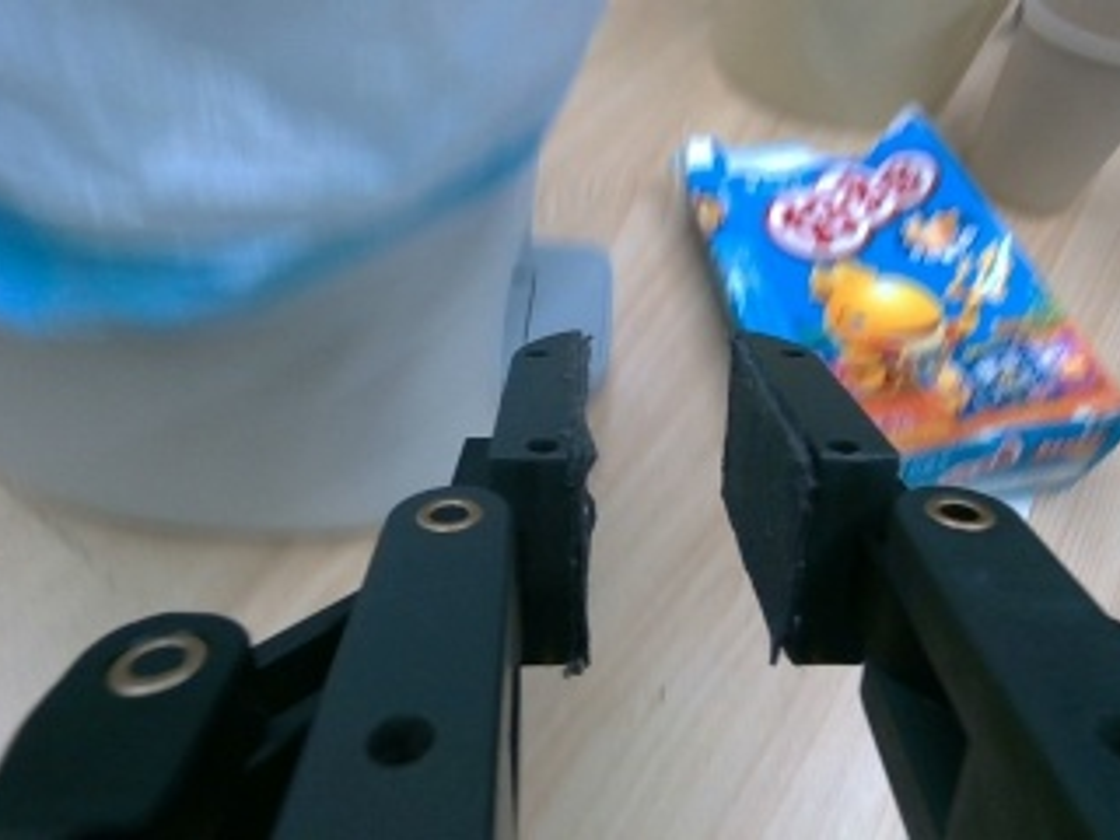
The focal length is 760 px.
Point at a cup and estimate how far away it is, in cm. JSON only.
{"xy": [834, 61], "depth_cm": 36.1}
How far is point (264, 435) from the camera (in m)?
0.191
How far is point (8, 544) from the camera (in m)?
0.233
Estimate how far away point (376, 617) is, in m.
0.064
